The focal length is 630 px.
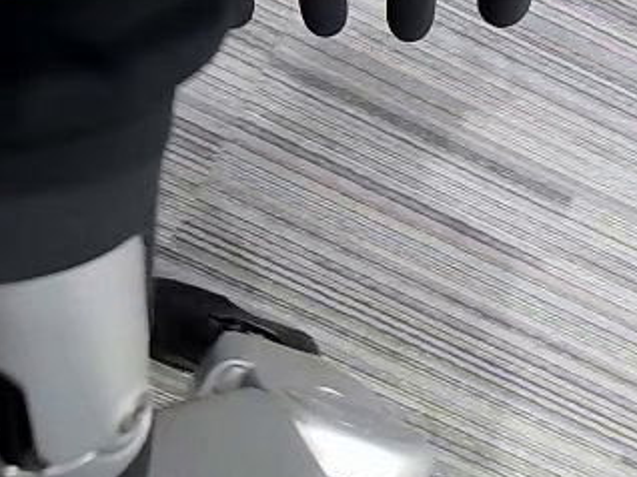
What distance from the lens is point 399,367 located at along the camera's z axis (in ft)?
1.865

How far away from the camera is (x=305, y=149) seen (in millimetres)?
575

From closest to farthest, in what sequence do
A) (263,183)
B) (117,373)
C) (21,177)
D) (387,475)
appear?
(21,177), (117,373), (387,475), (263,183)

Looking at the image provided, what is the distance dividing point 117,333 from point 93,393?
0.011 meters

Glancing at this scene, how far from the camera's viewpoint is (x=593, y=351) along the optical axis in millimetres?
579

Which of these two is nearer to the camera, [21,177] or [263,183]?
[21,177]

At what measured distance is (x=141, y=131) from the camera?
3.10 inches

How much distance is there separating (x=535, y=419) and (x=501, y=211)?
0.189m

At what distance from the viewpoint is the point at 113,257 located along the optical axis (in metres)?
0.088

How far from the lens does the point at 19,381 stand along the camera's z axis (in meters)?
0.094

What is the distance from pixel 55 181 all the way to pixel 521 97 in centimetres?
58.0

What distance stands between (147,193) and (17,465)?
1.96 inches

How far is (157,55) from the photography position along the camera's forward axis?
7.5 cm

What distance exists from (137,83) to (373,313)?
508 millimetres

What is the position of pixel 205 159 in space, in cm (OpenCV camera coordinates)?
(-10.0, -7.2, 56.9)

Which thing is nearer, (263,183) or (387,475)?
(387,475)

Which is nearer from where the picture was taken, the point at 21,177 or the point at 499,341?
the point at 21,177

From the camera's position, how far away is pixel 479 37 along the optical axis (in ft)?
1.949

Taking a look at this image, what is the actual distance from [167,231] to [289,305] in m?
0.124

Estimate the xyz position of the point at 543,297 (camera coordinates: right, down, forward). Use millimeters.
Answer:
(210, 54, 580)

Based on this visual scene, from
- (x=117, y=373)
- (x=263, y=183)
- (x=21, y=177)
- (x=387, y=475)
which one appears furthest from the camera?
(x=263, y=183)

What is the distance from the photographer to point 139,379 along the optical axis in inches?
4.18

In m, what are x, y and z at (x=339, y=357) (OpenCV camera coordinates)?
(0.019, 0.103, 0.565)
